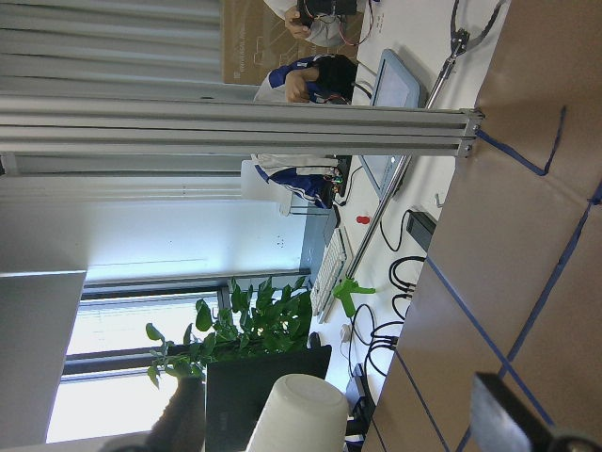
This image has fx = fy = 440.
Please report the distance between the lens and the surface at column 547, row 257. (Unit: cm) 51.5 cm
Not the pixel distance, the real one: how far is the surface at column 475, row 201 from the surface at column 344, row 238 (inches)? 28.3 in
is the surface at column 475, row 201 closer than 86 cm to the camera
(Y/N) Y
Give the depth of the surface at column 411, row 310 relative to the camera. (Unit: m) 0.836 m
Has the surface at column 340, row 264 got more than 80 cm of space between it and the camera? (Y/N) Y
